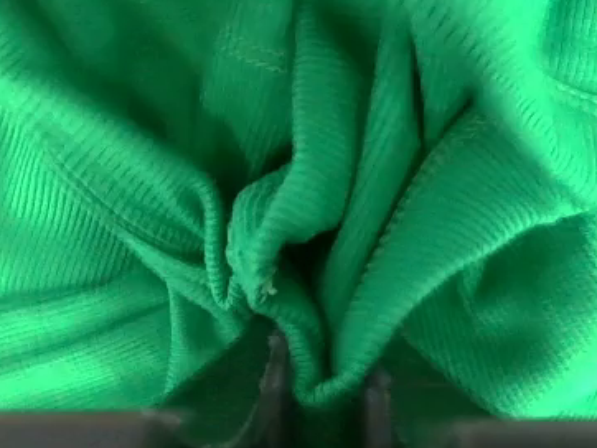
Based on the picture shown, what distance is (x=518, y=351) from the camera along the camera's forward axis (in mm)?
121

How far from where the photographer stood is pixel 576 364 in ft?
0.388

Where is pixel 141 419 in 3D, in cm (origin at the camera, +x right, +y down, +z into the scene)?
(-0.9, 1.1, 3.6)

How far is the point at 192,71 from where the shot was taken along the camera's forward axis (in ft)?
0.437

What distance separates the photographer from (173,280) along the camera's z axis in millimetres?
133

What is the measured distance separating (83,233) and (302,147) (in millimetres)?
55

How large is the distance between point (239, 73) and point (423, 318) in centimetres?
6.1

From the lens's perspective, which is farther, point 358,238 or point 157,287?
point 157,287

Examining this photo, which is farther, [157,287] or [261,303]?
[157,287]

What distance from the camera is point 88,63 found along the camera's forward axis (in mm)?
134

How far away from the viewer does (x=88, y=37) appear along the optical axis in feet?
0.440

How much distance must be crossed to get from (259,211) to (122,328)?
0.154 feet

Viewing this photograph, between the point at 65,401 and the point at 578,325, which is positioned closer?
the point at 578,325

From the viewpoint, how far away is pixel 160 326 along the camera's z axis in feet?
0.469

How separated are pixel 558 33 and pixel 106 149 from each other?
89mm

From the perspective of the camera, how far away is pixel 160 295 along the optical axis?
14.2cm

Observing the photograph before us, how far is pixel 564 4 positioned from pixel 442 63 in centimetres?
2.5

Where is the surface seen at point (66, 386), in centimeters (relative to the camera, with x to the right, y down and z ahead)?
(-5.2, 3.6, 14.7)

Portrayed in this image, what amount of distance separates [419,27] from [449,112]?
17mm

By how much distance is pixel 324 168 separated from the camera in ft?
0.381

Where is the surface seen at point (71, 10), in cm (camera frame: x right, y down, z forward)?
(-4.6, -4.3, 13.3)
